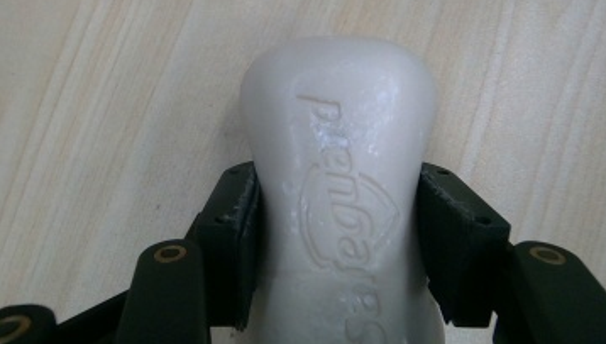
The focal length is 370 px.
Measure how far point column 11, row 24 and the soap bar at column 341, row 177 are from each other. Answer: ~13.7 cm
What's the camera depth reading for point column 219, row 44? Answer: Close to 12.7 cm.
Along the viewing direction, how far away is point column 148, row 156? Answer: Point column 148, row 156 sits about 12.4 cm away.
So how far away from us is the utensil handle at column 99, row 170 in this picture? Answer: I can't tell, because I don't see any utensil handle.
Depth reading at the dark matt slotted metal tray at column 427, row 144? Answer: I can't spot any dark matt slotted metal tray.
